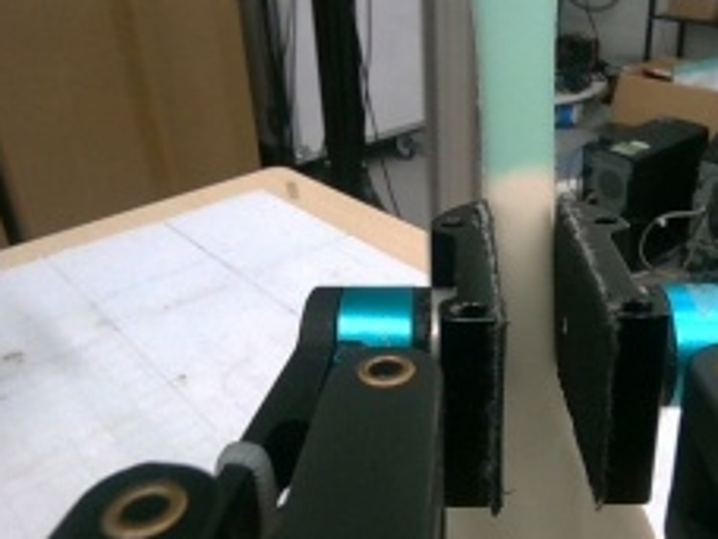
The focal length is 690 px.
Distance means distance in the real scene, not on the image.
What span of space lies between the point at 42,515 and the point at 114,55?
1787 millimetres

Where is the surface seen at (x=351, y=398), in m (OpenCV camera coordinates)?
(0.000, 0.012, 0.063)

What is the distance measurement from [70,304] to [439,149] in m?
0.551

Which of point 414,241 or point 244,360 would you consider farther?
point 414,241

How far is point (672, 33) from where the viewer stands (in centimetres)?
320.8

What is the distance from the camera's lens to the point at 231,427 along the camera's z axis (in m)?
0.516

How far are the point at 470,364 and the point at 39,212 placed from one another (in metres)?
2.155

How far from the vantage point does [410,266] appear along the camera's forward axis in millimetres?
706

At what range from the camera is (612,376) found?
0.075 m

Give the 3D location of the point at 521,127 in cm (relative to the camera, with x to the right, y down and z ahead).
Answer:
(2.5, -2.2, 10.4)

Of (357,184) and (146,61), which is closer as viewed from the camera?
(357,184)

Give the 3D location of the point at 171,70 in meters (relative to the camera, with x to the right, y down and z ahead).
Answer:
(-0.553, -0.599, 2.123)

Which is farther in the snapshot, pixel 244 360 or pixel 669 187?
pixel 669 187

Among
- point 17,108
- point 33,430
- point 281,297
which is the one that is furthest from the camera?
point 17,108

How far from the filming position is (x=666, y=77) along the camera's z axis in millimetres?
2694

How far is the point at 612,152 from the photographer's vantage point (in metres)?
1.744

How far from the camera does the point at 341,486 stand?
0.053 metres

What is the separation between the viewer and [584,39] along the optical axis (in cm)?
325.6

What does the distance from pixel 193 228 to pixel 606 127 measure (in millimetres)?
2427

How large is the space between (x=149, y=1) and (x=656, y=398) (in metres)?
2.180

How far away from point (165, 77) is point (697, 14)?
2328 millimetres

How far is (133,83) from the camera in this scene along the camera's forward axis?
2.068m

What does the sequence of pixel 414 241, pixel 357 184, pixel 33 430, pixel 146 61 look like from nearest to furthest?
pixel 33 430 < pixel 414 241 < pixel 357 184 < pixel 146 61
